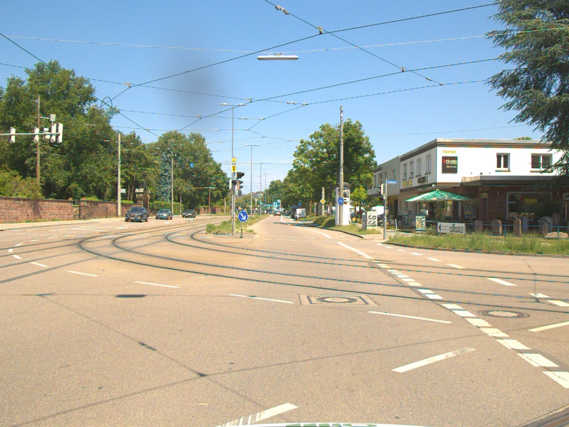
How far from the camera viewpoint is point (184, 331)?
22.3ft

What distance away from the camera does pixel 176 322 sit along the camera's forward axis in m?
7.23

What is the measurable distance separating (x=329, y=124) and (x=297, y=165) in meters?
6.10

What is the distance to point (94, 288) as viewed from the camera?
10553 millimetres

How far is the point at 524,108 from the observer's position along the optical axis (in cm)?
3273

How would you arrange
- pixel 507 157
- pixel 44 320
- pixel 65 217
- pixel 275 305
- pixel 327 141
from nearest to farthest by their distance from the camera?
pixel 44 320
pixel 275 305
pixel 507 157
pixel 65 217
pixel 327 141

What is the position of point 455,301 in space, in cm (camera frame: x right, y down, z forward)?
(292, 143, 978)

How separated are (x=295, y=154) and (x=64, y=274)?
58.3 m

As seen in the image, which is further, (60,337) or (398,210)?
(398,210)

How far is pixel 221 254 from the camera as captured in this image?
765 inches

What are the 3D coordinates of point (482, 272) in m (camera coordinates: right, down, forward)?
(5.11, 1.46, 14.72)

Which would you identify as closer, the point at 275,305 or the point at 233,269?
the point at 275,305

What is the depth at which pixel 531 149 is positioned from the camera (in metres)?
45.2

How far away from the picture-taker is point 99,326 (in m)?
6.84

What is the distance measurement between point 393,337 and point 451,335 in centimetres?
79

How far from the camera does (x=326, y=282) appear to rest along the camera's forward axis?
12127 mm

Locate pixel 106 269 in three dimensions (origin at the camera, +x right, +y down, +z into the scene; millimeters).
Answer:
(-4274, 1291, 13937)

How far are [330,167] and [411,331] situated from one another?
54.3 m

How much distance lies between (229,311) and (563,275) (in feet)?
32.3

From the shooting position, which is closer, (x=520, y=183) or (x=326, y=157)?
(x=520, y=183)

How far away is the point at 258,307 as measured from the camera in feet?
28.4

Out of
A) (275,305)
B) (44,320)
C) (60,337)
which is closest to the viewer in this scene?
(60,337)

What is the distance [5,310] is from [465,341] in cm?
619
